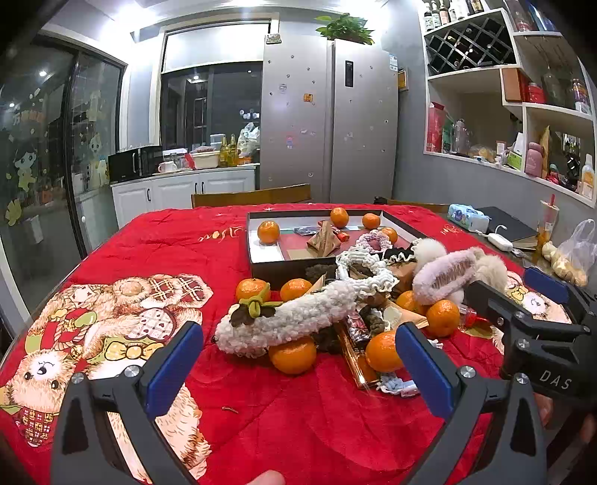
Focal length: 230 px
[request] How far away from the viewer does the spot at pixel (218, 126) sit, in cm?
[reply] 182.2 cm
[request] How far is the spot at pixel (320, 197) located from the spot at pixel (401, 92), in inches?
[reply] 39.8 in
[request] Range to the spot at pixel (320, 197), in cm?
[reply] 142.8 cm
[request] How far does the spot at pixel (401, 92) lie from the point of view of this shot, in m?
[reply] 1.196 m
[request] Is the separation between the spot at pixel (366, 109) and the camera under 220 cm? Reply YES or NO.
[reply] YES
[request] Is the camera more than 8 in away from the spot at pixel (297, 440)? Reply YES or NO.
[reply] NO
